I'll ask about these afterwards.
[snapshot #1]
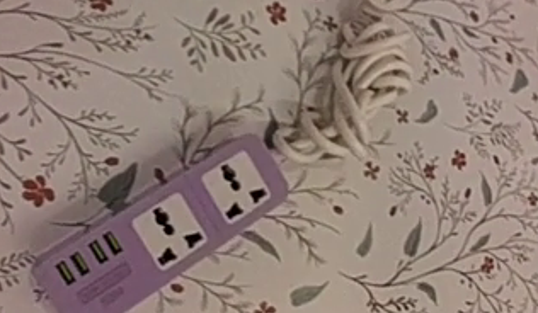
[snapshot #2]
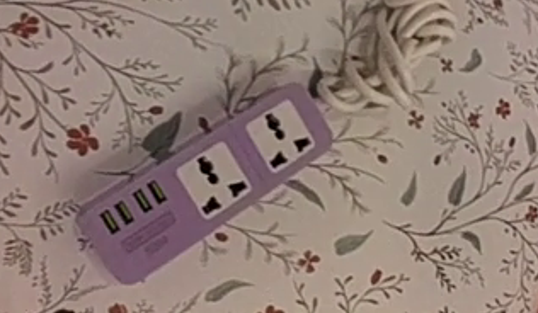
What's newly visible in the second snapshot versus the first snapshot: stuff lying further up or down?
down
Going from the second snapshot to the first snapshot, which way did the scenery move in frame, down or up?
down
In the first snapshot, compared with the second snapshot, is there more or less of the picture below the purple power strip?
less
